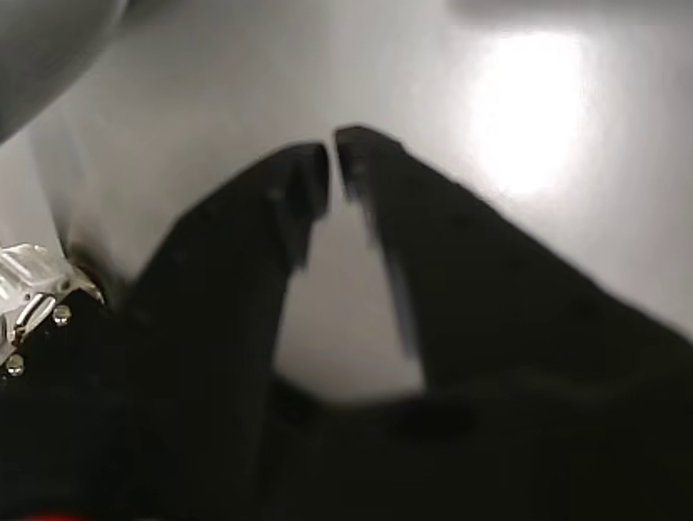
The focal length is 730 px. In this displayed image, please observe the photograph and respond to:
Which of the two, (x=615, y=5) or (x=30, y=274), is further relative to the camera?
(x=30, y=274)

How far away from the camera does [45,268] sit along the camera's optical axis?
0.986 ft

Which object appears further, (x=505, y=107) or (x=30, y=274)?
(x=30, y=274)

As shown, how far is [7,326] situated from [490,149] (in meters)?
0.220

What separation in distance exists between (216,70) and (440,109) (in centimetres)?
6.5

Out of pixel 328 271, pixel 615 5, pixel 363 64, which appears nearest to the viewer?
pixel 615 5

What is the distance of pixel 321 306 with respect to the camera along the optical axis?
0.229 meters

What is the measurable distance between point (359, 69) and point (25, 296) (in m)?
0.198

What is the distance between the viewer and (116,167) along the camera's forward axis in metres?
0.245

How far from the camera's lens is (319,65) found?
0.161 m

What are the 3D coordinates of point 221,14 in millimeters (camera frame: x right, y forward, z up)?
(-31, 166, 60)

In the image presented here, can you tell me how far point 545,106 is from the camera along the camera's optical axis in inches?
5.31

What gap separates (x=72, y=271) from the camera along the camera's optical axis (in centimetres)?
31.2

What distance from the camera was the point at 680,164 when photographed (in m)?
0.125

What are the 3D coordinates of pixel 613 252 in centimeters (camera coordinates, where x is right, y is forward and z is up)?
(5.8, 14.9, 0.1)

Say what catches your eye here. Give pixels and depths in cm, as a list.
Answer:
- bare dark tabletop (660, 231): 13.8 cm

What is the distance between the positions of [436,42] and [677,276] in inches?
2.81

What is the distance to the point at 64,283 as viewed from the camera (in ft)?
0.996
